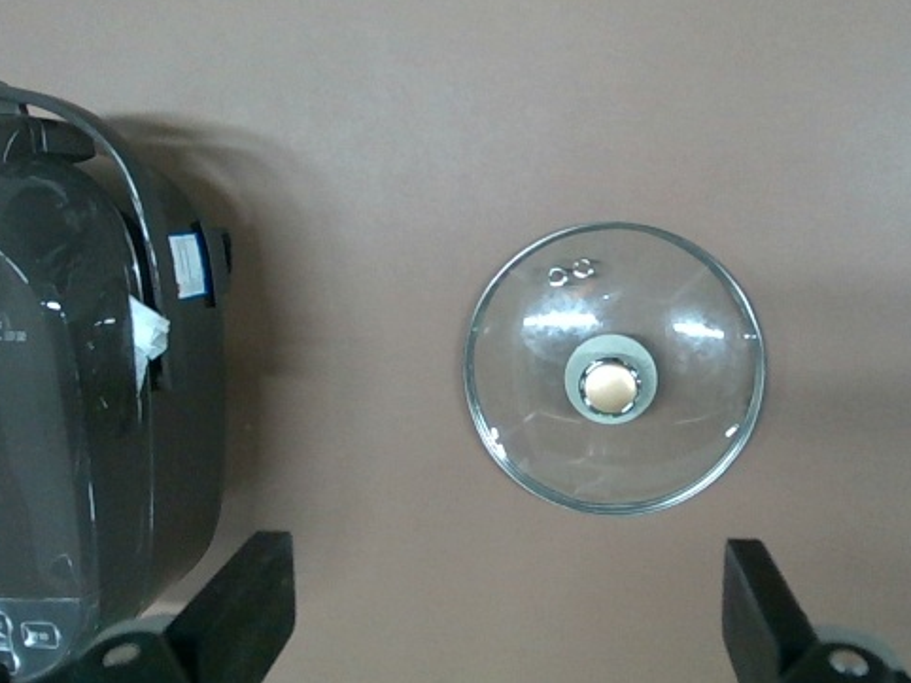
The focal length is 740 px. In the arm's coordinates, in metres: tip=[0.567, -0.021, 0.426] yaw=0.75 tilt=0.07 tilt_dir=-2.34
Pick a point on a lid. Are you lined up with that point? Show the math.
Lid: at (615, 345)
Going straight down, the gripper lands at: (580, 329)
Error right in the picture ≈ 0.028 m
Error up in the picture ≈ -0.007 m
Picture right, in the arm's axes = (cos(yaw), sin(yaw)) = (cos(0.75), sin(0.75)) = (0.732, 0.682)
Picture up, in the arm's axes = (-sin(yaw), cos(yaw)) = (-0.682, 0.732)
Move = error right · picture right + error up · picture up = 0.028 · (0.732, 0.682) + (-0.007) · (-0.682, 0.732) = (0.025, 0.014) m
Goal = tip + move = (0.567, -0.021) + (0.025, 0.014) = (0.592, -0.007) m
Length of the move = √(0.025² + 0.014²) = 0.029 m
Lined up (within 0.02 m)? 0.029 ≥ 0.02, so no
